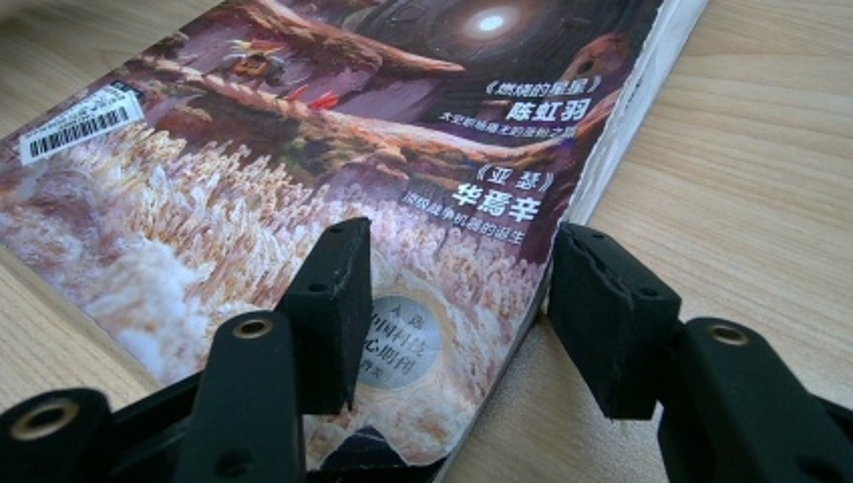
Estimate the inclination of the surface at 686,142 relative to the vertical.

90 degrees

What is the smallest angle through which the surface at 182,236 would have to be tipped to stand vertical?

86 degrees

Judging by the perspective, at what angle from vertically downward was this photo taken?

34 degrees

